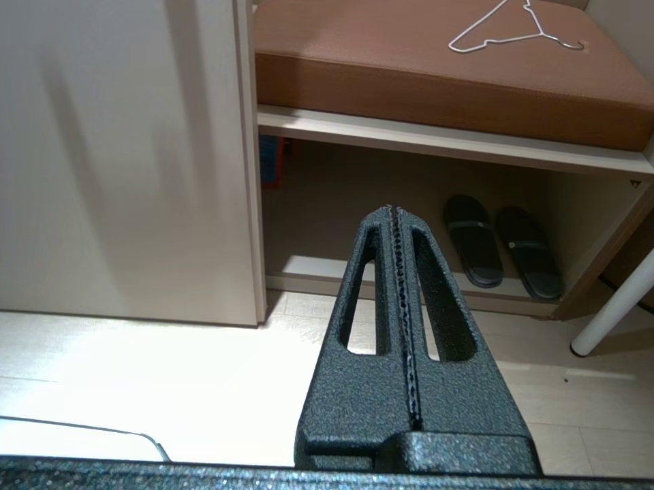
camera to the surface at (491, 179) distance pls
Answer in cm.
120.4 cm

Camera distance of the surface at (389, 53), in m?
0.697 m

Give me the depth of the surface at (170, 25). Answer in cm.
50.9 cm

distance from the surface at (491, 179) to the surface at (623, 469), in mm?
741 mm

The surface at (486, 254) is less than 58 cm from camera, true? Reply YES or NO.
NO

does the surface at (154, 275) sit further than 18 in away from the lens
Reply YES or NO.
YES

